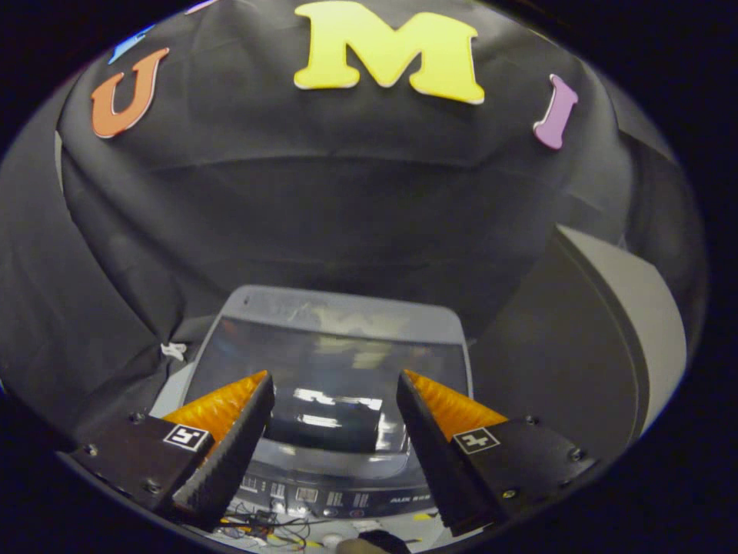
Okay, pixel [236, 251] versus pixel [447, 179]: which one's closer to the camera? Pixel [447, 179].
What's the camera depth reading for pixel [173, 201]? About 43 cm.
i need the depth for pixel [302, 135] About 38 cm.
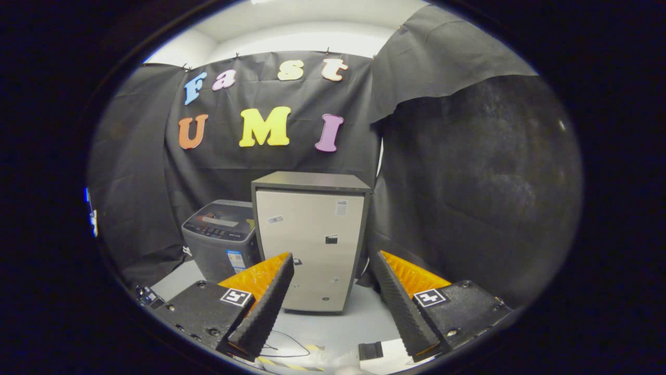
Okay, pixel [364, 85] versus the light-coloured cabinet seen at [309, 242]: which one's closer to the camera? The light-coloured cabinet seen at [309, 242].
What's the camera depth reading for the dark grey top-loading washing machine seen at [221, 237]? About 51 cm.
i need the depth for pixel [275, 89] About 92 cm.
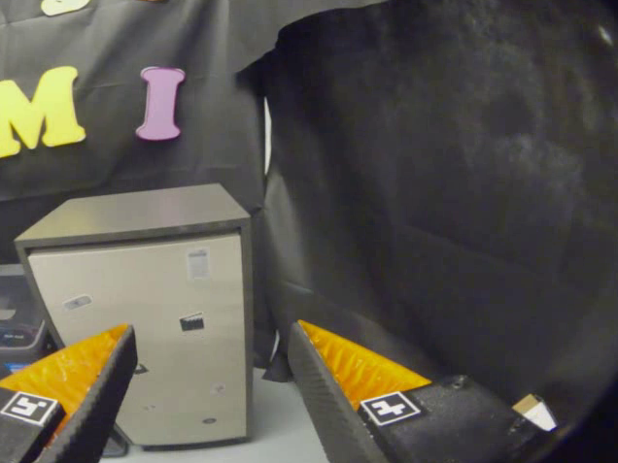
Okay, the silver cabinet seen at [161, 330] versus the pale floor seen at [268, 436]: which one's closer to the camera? The silver cabinet.
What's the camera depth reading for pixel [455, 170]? About 48 cm.
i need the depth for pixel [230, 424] About 68 cm.
